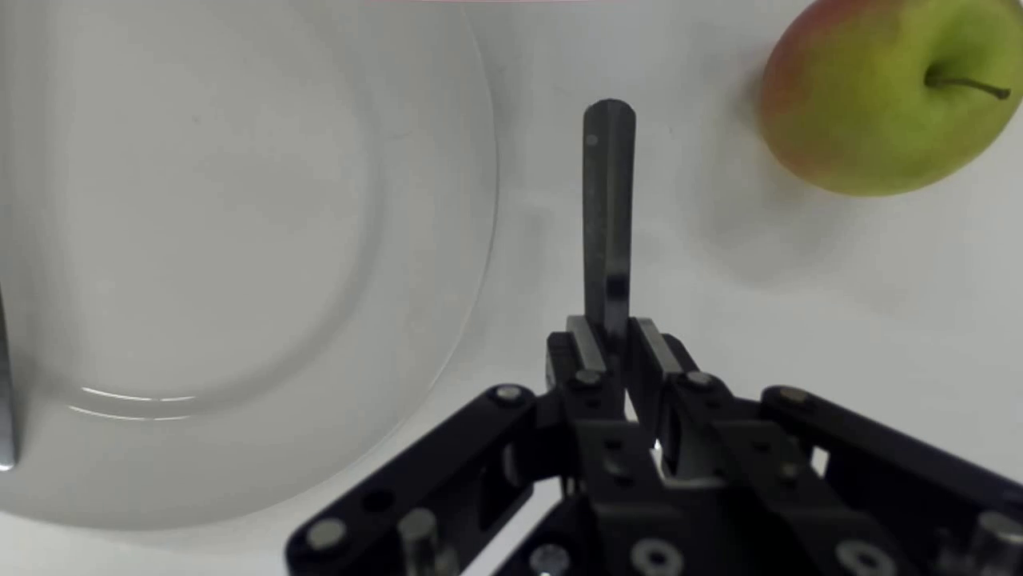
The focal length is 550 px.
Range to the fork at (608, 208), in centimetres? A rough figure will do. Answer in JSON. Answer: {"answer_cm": 16}
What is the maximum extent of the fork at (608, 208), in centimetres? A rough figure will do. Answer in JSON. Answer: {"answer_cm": 7}
